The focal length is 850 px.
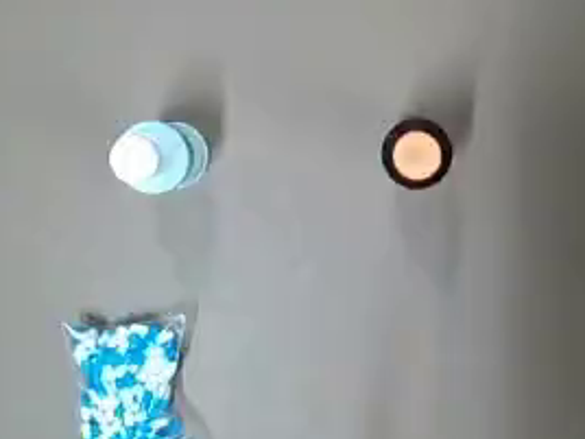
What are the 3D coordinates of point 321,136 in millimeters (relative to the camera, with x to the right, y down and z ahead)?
(22, -59, 604)

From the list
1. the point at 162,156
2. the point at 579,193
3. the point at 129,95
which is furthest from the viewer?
the point at 129,95

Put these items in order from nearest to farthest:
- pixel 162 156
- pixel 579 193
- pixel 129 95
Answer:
1. pixel 162 156
2. pixel 579 193
3. pixel 129 95

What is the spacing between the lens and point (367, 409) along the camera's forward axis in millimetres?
619

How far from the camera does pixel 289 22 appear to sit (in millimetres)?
600

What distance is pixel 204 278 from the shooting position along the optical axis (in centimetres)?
62.6

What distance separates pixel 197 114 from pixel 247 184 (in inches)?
2.38

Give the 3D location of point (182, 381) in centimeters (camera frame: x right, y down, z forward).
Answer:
(-7.9, 11.9, 63.6)

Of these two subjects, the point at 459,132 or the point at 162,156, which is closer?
the point at 162,156

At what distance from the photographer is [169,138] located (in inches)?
21.60

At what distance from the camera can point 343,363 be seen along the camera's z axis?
0.618 metres

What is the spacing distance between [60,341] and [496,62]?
0.376 metres

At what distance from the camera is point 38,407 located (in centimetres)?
65.3

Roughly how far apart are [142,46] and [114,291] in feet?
0.580

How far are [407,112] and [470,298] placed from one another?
0.140m

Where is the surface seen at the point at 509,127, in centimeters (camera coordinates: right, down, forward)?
(15.3, -6.5, 58.5)

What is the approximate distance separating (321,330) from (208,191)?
130 mm

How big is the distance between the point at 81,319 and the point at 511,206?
324mm

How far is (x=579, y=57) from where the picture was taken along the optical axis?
1.882 ft

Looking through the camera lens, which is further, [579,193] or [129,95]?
[129,95]

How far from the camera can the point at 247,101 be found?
609 millimetres

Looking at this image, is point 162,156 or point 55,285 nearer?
point 162,156

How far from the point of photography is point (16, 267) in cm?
64.5
